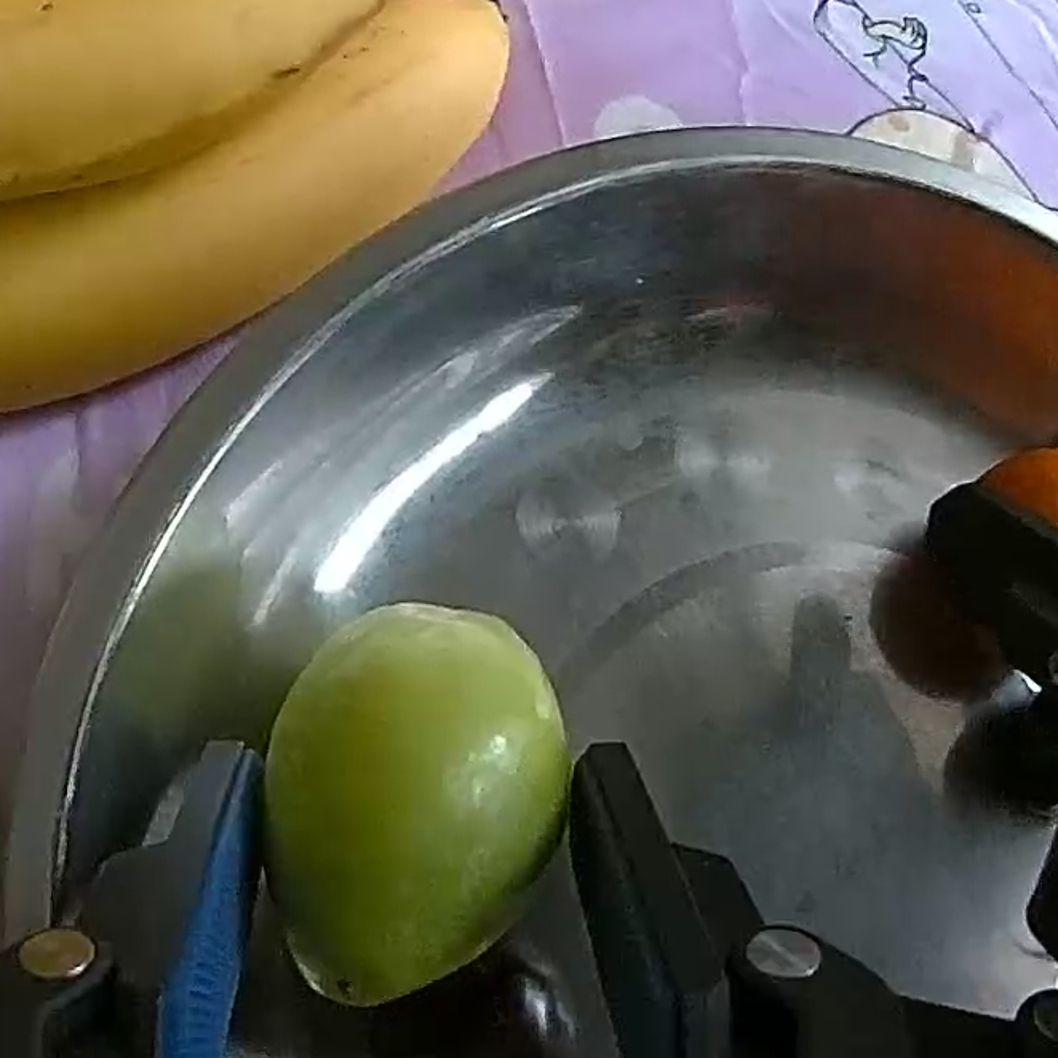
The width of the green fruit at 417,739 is 3.3 cm.
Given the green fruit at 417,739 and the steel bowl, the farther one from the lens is the steel bowl.
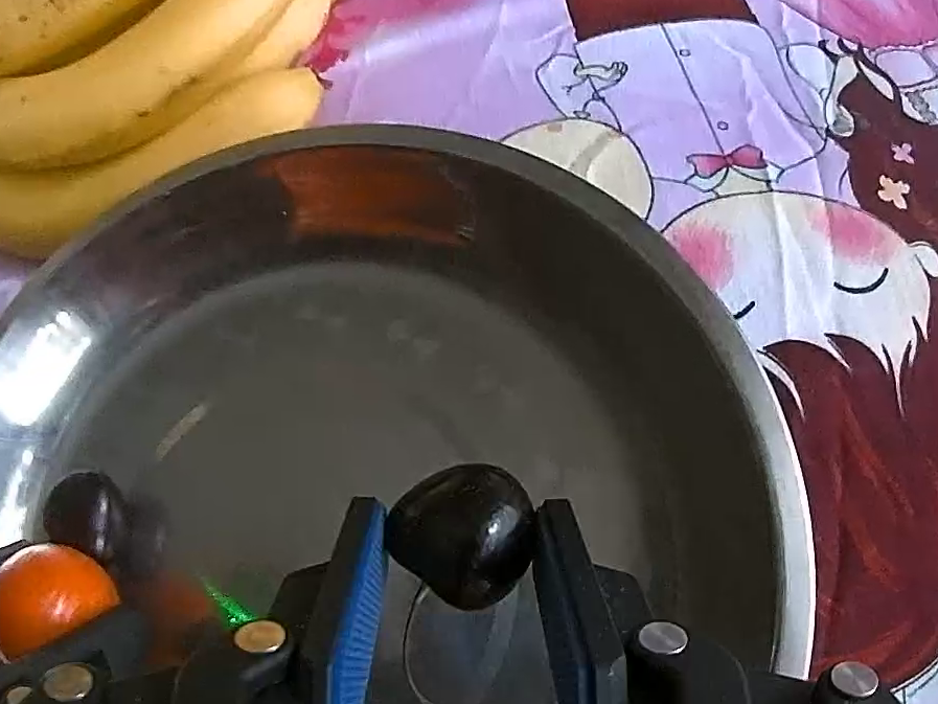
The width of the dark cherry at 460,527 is 2.7 cm.
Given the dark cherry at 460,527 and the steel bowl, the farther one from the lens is the steel bowl.
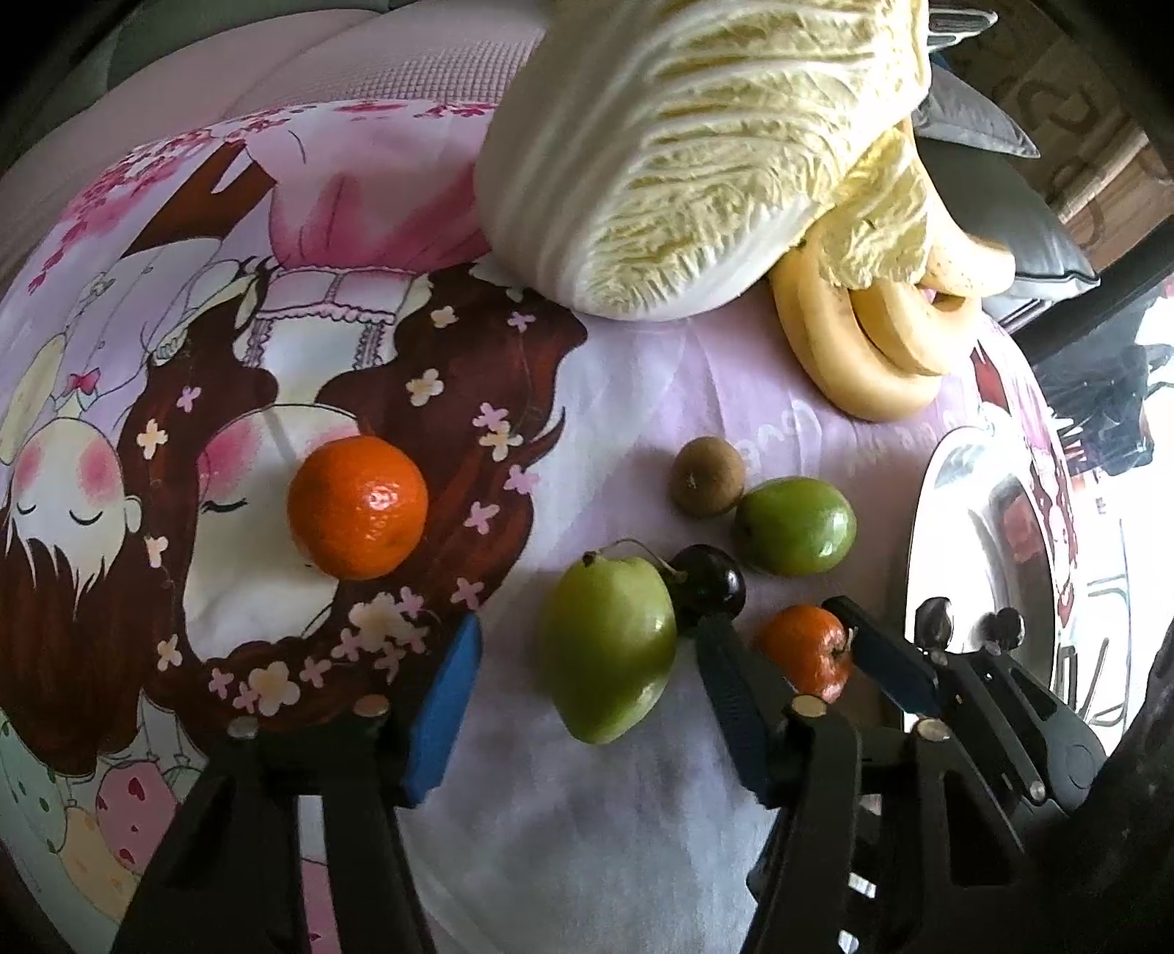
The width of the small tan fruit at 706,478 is 2.6 cm.
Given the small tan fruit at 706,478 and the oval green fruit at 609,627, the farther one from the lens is the small tan fruit.
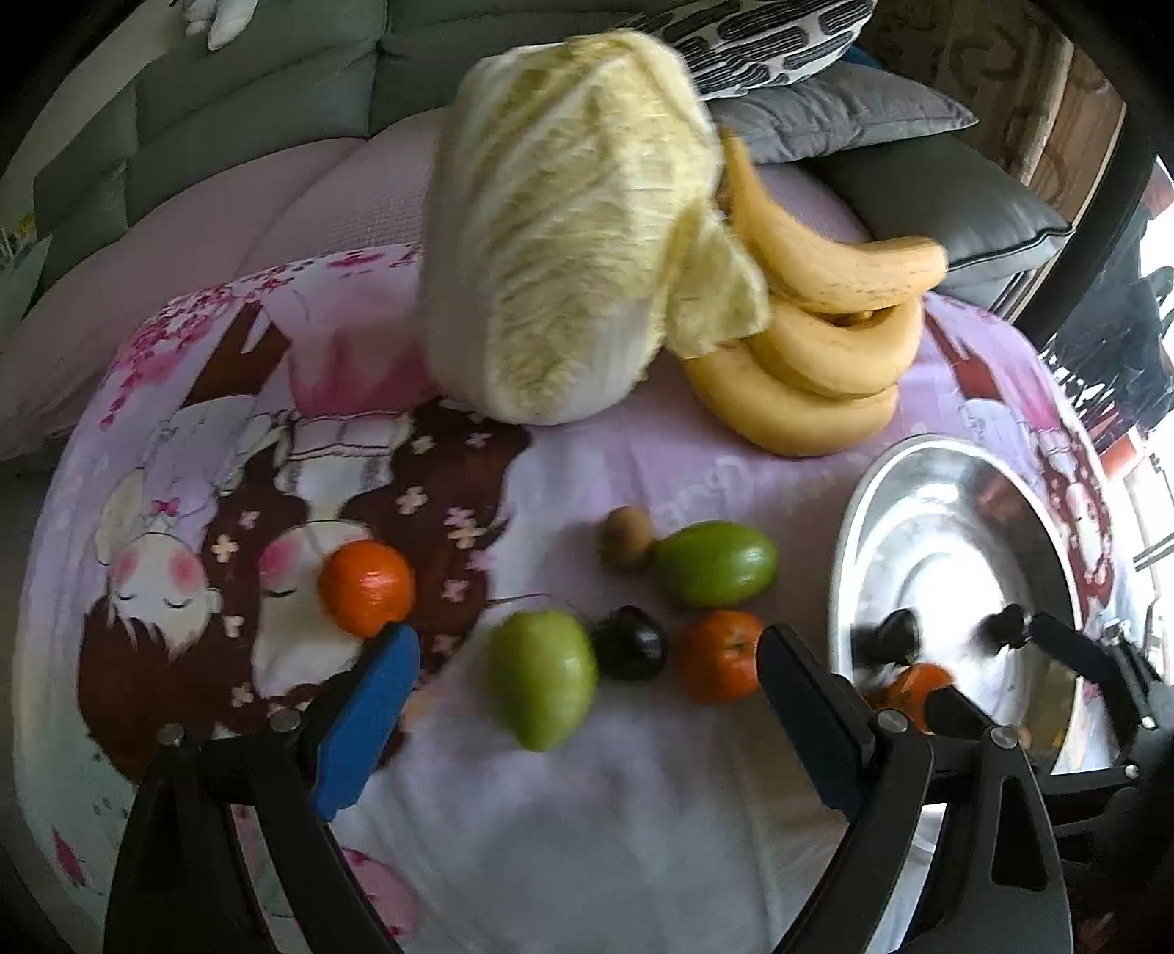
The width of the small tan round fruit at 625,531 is 2.4 cm.
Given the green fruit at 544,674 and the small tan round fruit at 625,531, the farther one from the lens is the small tan round fruit.
